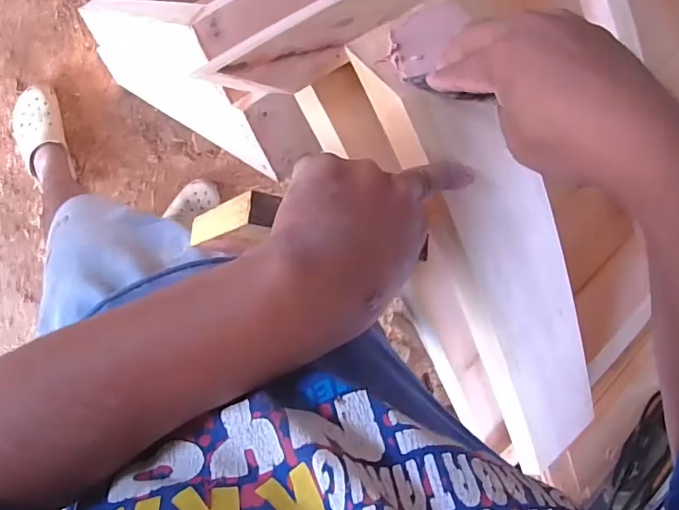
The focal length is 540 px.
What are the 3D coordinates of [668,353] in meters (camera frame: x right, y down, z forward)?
(0.188, 0.056, 0.261)

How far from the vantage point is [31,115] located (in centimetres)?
99.0

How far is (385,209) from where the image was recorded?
294mm

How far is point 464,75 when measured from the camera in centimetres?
29.3

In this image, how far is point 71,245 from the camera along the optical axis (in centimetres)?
52.8

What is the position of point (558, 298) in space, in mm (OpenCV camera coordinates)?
(210, 42, 485)

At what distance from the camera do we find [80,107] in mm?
1087

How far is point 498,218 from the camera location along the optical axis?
0.417 m

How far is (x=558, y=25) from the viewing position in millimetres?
238

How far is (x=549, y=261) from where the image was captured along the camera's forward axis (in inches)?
18.17

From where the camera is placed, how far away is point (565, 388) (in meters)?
0.534
